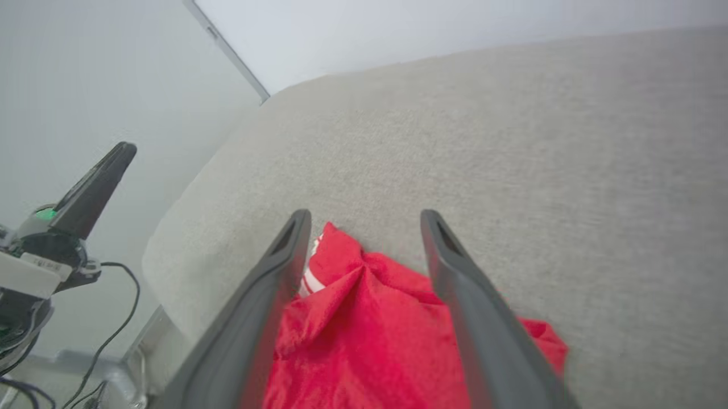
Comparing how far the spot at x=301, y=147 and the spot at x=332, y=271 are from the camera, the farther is the spot at x=301, y=147.
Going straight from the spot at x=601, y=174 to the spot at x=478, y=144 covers 10 centimeters.
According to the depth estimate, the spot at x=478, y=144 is 26 centimeters from the camera.
